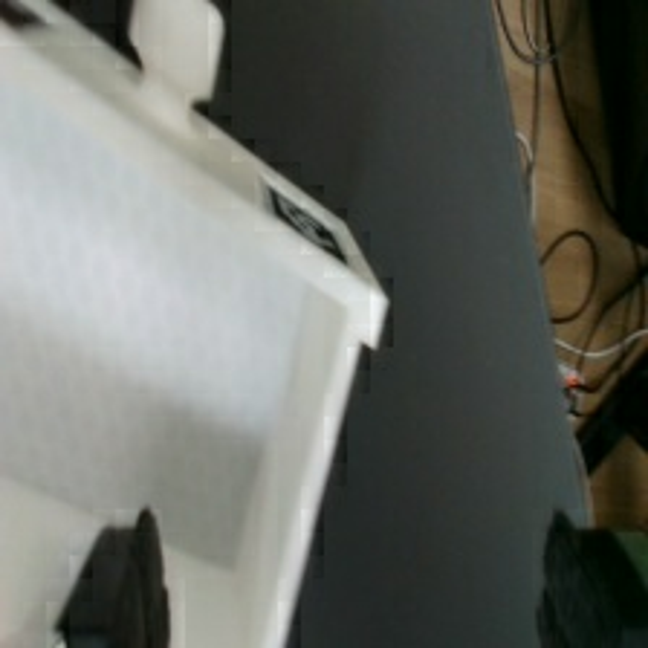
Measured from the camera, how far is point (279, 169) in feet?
0.47

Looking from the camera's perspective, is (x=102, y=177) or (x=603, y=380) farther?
(x=603, y=380)

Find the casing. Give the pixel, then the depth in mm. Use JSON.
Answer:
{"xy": [175, 377], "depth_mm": 148}

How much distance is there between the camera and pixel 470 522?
7.45 inches

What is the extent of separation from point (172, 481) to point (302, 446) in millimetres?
56

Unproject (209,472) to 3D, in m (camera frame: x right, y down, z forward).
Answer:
(-0.041, 0.030, 0.156)

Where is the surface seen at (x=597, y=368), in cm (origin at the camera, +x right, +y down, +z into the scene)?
(64.3, 6.7, 109.8)

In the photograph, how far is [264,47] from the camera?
0.448 ft

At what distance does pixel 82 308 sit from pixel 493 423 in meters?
0.15

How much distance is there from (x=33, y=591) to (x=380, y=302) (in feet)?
0.35

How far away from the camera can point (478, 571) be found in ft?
0.64

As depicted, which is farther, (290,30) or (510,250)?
(510,250)

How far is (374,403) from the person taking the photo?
0.17m

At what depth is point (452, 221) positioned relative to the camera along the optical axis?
6.35 inches

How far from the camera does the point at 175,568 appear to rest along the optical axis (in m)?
0.15

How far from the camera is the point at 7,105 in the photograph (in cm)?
12.3

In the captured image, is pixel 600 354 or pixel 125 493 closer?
pixel 125 493

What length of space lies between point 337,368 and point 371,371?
0.178 ft
